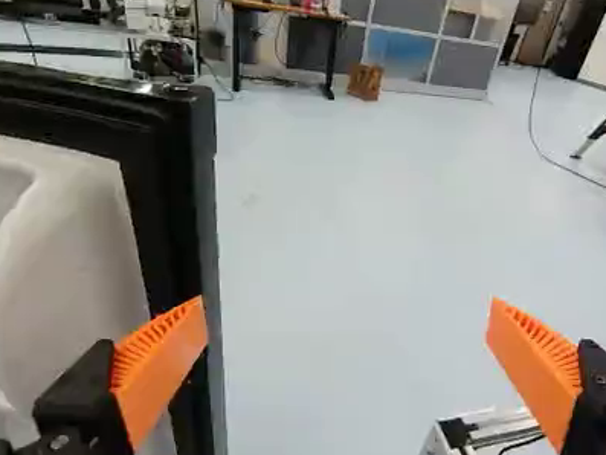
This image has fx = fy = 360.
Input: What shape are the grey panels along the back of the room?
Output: They are rectangular.
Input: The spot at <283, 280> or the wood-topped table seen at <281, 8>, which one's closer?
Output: The spot at <283, 280>
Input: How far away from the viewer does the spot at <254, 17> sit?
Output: 3.63 m
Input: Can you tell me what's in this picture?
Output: A gripper with two orange ribbed fingers is held open in a room with a pale floor, beside a black-edged white object, with a table and grey panels in the background.
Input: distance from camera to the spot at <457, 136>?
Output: 2.99 m
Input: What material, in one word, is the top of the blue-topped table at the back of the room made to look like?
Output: Wood, not blue.
